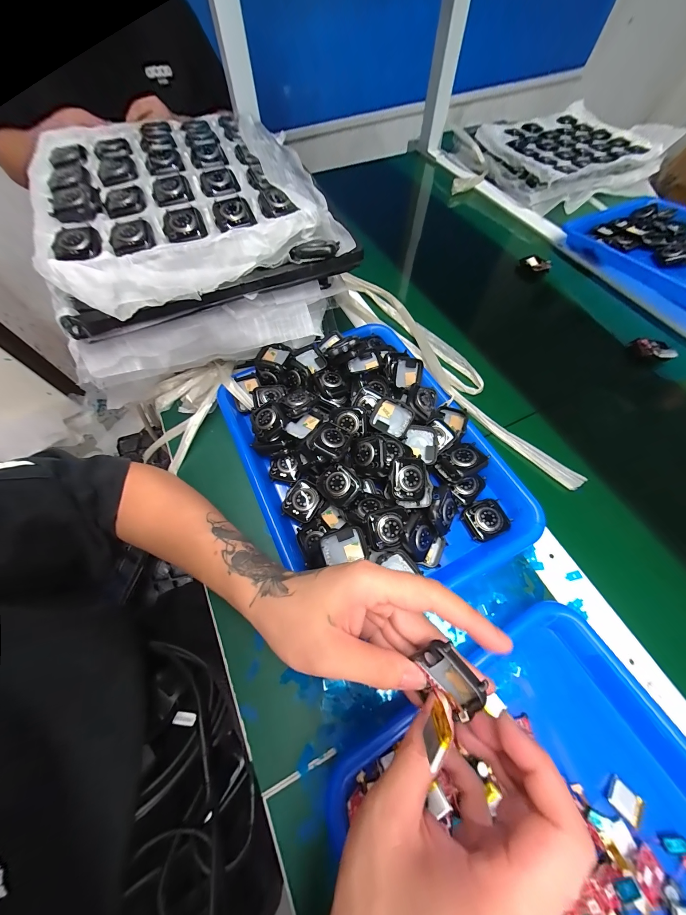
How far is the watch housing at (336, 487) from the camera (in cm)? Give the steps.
Edge pixels: (325, 471), (353, 501)
Actual size ≈ 4.2 cm
Apparent size = √((353 - 325)² + (501 - 471)²) = 41 px
Focal length ≈ 290 px
Depth = focal length × actual size / apparent size = 290 × 4.2 / 41 = 29.7 cm
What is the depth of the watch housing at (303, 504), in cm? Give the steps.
Edge pixels: (313, 485), (290, 518)
Actual size ≈ 4.3 cm
Apparent size = √((313 - 290)² + (518 - 485)²) = 40 px
Depth = focal length × actual size / apparent size = 290 × 4.3 / 40 = 31.2 cm
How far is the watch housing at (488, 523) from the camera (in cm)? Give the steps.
Edge pixels: (475, 501), (496, 537)
Actual size ≈ 4.3 cm
Apparent size = √((496 - 475)² + (537 - 501)²) = 42 px
Depth = focal length × actual size / apparent size = 290 × 4.3 / 42 = 29.7 cm
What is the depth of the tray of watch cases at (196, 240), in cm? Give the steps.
Edge pixels: (35, 268), (321, 191)
Actual size ≈ 36.4 cm
Apparent size = √((321 - 35)² + (268 - 191)²) = 296 px
Depth = focal length × actual size / apparent size = 290 × 36.4 / 296 = 35.7 cm
